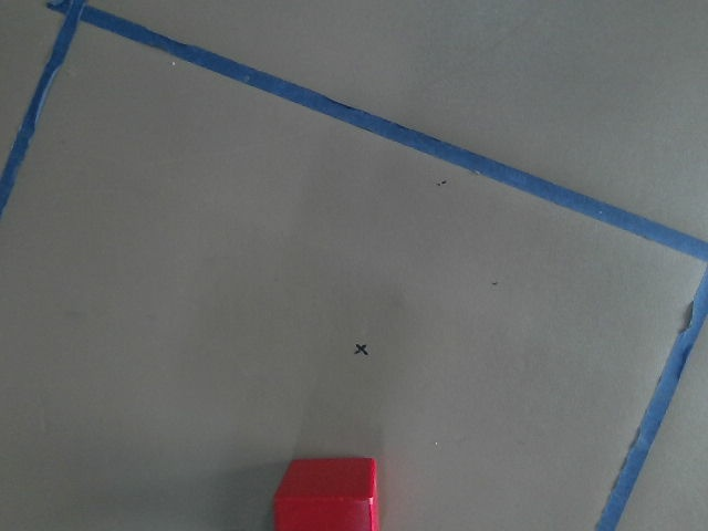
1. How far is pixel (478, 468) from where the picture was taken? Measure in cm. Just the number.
29.5
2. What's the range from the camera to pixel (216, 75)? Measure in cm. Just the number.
29.9
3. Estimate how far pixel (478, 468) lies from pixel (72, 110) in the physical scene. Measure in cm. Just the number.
31.9
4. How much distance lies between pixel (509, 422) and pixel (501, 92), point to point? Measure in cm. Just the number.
18.8
